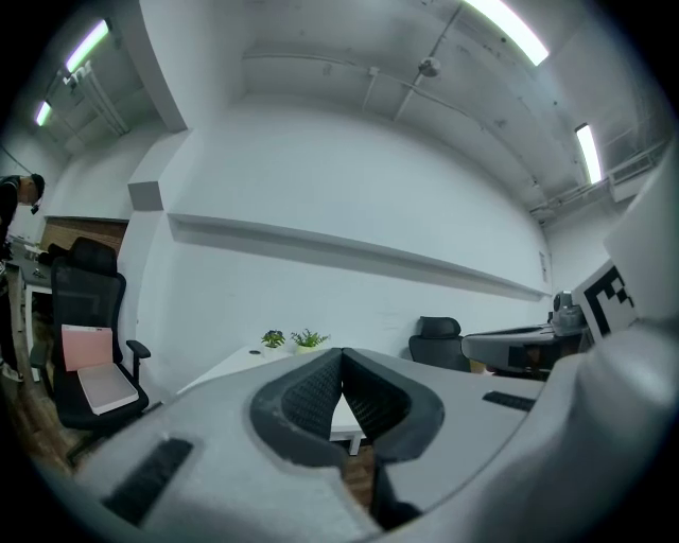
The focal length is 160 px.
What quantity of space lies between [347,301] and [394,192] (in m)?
0.889

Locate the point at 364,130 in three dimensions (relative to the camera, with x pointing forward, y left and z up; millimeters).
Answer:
(1249, -234, 1350)

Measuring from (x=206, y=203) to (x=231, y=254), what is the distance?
384 mm

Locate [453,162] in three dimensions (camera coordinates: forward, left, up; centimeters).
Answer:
(146.9, -136.1, 129.6)

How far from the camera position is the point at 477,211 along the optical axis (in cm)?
135.4

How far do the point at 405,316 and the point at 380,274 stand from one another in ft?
1.230

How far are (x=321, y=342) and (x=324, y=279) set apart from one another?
39.6cm

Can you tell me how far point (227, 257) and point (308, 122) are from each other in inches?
53.70

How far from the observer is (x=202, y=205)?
810mm

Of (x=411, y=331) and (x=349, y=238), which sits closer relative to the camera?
(x=349, y=238)

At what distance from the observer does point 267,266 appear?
3.249ft

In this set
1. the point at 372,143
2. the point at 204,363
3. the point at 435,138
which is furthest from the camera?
the point at 435,138

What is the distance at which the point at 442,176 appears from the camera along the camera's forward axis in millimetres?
1329

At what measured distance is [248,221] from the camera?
856mm

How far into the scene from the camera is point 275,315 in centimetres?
94.1

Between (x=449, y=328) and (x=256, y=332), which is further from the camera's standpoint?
(x=449, y=328)

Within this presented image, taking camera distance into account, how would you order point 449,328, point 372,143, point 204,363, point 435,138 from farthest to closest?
point 435,138 → point 372,143 → point 449,328 → point 204,363

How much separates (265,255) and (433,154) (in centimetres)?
197.8

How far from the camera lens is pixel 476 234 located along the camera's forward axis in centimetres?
125.9

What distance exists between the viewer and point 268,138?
3.341 ft

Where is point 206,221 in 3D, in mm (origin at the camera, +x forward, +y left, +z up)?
(874, 905, 334)

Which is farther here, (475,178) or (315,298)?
(475,178)

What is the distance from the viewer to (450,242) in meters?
1.144
